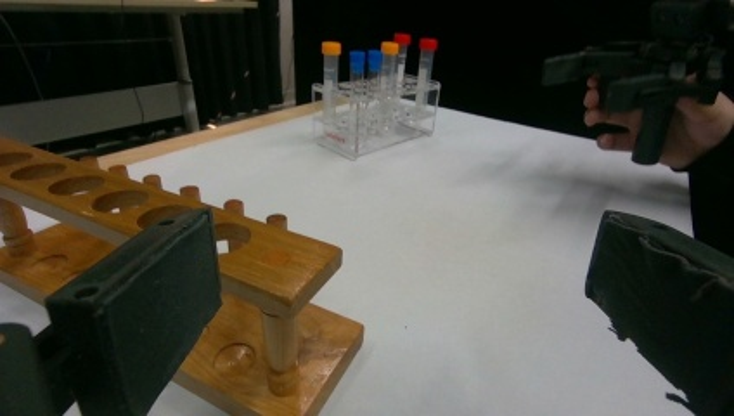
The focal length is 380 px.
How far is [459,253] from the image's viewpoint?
29.4 centimetres

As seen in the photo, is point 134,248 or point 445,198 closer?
point 134,248

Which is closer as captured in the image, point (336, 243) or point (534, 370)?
point (534, 370)

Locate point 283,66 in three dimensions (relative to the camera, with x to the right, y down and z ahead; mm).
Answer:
(-626, -1059, 2799)

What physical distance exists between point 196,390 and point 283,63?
291.4cm

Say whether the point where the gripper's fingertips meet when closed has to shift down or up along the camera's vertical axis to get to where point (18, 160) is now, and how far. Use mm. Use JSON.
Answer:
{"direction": "up", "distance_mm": 35}

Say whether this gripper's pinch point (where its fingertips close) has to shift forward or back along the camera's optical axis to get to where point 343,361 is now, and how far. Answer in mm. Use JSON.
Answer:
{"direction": "forward", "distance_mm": 78}

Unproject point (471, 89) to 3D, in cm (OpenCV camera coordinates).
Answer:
(32.0, -36.6, 114.9)

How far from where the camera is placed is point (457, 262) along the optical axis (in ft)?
0.935

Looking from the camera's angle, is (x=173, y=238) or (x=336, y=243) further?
(x=336, y=243)

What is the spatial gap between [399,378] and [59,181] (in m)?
0.196

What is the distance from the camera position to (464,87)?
116.3 cm

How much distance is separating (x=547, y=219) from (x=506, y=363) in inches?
7.25

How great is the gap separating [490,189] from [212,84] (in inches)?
91.50

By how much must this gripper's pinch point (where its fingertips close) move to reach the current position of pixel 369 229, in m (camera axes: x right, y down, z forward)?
(-0.007, 0.010, 0.205)

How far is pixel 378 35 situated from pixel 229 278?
1406 millimetres

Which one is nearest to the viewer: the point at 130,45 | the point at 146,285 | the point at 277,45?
the point at 146,285

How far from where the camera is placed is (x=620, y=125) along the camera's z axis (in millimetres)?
408

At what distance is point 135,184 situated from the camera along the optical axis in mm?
184

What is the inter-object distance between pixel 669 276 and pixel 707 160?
0.416m

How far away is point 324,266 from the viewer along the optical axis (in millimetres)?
138

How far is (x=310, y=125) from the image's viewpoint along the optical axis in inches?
21.67

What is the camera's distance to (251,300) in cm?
12.8

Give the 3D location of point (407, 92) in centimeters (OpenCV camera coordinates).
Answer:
(5.1, -14.6, 47.4)

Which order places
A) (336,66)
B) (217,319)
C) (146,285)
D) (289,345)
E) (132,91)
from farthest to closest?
(132,91), (336,66), (217,319), (289,345), (146,285)

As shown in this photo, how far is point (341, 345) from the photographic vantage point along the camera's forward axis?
0.195 meters

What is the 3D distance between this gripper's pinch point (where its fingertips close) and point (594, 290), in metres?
0.052
